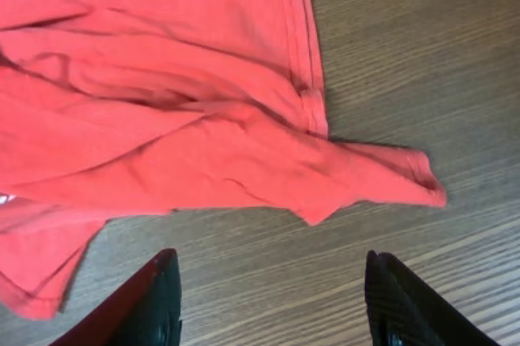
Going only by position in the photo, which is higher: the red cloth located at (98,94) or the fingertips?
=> The red cloth located at (98,94) is higher in the photo.
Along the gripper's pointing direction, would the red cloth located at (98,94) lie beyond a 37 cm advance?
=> no
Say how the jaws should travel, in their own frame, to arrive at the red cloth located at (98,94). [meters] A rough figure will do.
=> The gripper should go 0.14 m left, 0.05 m down and 0.23 m forward.
